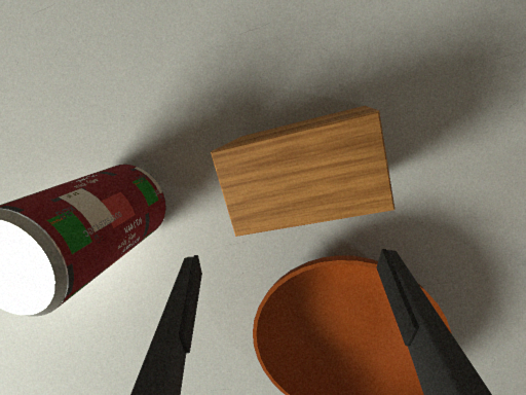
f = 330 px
Operator: Where's the block relative to the claw, left or right?
A. left B. right
Robot: B
Operator: How far do I shift left or right to line up with the bowl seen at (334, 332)?
A. right: 5 cm B. left: 5 cm
Robot: A
Operator: What is the Euclidean distance from the gripper fingertips to the can?
A. 22 cm B. 38 cm C. 13 cm D. 7 cm
Robot: C
Operator: What's the distance between the gripper's fingertips and point (493, 361)?
A. 37 cm B. 25 cm
Robot: B
Operator: Is the gap between the fingertips and point (419, 34) smaller than 8 cm?
A. Yes B. No
Robot: B
Operator: For alignment with point (359, 381), what lateral step should the arm take?
A. left: 7 cm B. right: 7 cm
Robot: B
Operator: If we only count the gripper's forward direction, how far is the bowl from the fingertips?
A. 3 cm B. 12 cm C. 6 cm
Robot: C
